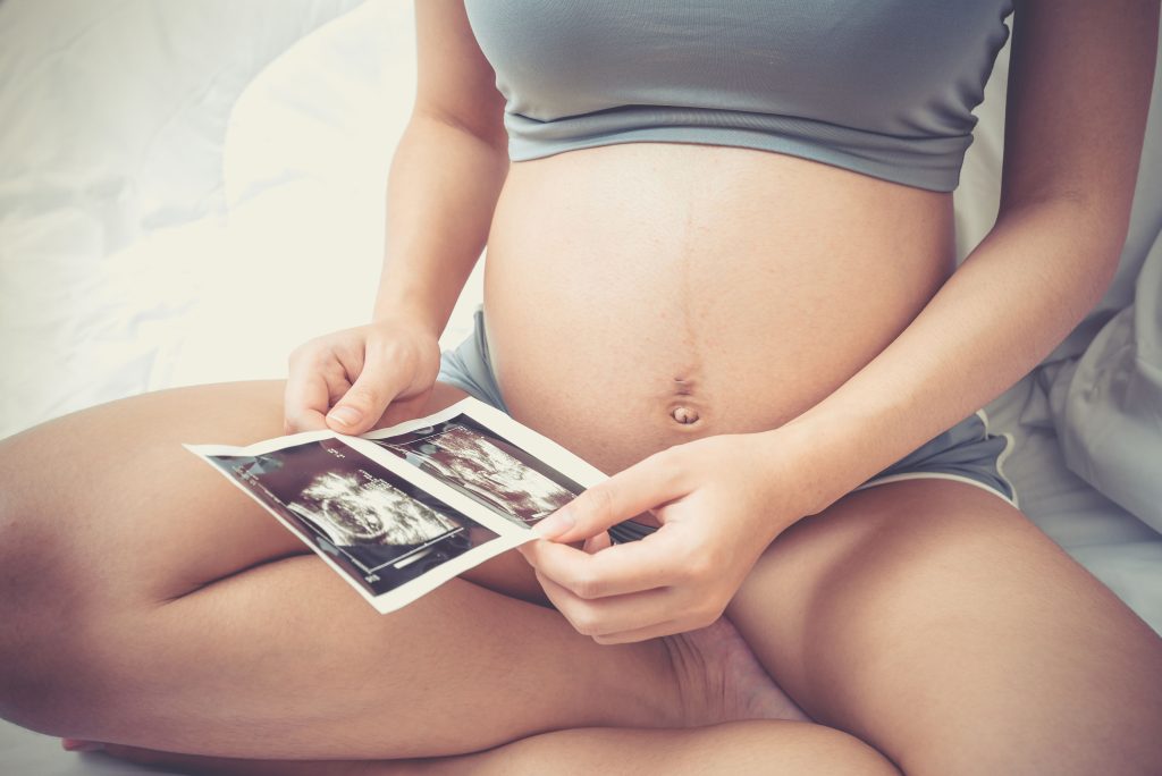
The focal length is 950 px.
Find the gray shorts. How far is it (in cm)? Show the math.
Pixel: (931, 457)
Edges: (443, 360), (1001, 467)
Size in the image = sqrt((1001 - 443)^2 + (467 - 360)^2) = 568 px
Actual size: about 33.3 cm
Depth = focal length * actual size / size in the image = 950 * 33.3 / 568 = 55.7 cm
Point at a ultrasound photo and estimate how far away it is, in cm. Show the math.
Pixel: (358, 512)
Edges: (207, 455), (463, 553)
Size in the image = sqrt((463 - 207)^2 + (553 - 455)^2) = 274 px
Actual size: about 12.0 cm
Depth = focal length * actual size / size in the image = 950 * 12.0 / 274 = 41.6 cm
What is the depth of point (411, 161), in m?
0.64
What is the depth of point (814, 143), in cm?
50.1
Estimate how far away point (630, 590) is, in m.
0.39
